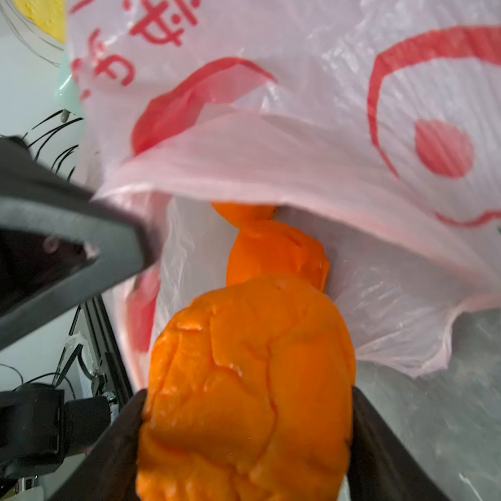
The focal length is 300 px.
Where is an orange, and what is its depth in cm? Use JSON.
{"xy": [246, 430], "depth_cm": 6.9}
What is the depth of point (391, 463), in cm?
6.5
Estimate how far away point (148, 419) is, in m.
0.08
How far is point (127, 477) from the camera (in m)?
0.08
